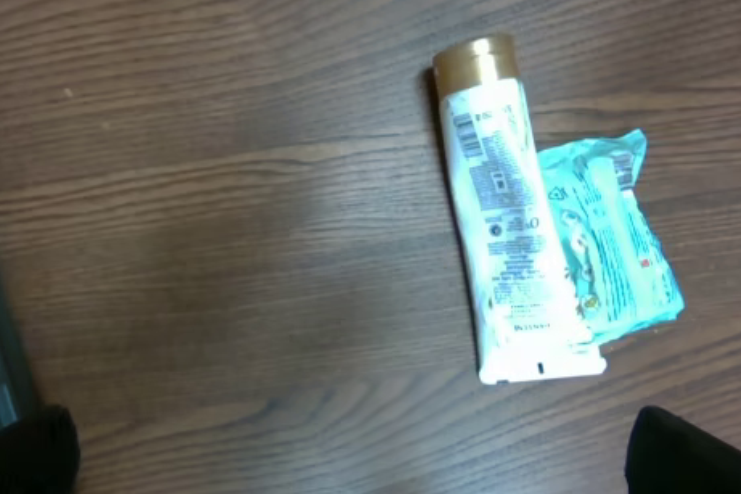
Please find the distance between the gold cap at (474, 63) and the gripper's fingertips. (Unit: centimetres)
25.3

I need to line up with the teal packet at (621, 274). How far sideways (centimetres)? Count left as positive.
-17.1

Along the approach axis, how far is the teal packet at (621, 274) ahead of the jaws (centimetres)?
21.0

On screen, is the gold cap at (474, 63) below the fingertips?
no

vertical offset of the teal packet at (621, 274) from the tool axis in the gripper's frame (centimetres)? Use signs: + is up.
-8.1

